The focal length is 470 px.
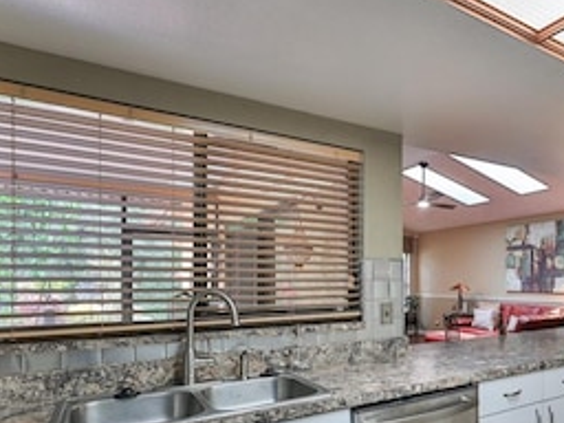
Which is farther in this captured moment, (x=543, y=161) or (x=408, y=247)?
(x=408, y=247)

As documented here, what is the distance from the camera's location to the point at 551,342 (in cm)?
259

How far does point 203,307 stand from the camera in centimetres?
239

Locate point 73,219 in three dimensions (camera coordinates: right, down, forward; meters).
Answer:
(-0.75, 0.07, 2.22)

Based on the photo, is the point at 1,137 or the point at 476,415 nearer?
the point at 476,415

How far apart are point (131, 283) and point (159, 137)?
25.5 inches

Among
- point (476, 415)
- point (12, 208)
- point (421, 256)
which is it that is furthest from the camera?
point (421, 256)

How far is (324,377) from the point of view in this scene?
6.83 feet

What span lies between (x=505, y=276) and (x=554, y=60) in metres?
6.32

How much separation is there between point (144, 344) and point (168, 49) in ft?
3.94

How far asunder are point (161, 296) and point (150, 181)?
502mm

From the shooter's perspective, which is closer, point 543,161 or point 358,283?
point 358,283

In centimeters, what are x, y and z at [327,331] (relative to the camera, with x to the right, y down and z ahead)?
(28, 67, 256)

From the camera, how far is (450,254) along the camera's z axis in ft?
28.6

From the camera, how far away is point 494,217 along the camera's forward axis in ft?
24.2

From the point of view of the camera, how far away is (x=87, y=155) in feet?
7.47

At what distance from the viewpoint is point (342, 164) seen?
2768 millimetres

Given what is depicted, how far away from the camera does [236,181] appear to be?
2.52 m

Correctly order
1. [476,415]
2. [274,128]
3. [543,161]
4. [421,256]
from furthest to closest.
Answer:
1. [421,256]
2. [543,161]
3. [274,128]
4. [476,415]

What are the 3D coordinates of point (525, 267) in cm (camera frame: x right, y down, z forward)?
(400, 90, 692)

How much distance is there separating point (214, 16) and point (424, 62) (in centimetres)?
80

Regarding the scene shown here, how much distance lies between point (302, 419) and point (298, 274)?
1057 mm

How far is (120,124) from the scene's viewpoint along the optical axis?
236 centimetres
